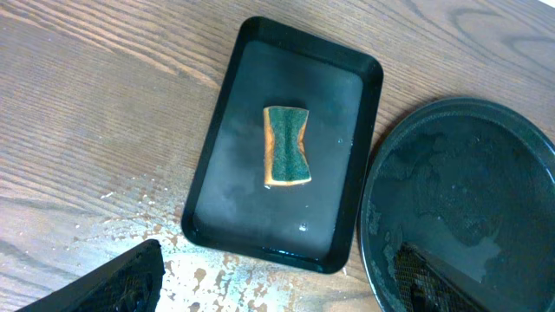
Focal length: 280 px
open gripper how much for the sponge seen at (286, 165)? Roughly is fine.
roughly 45 mm
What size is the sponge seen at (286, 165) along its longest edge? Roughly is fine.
roughly 92 mm
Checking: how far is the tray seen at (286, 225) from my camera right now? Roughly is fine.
roughly 343 mm
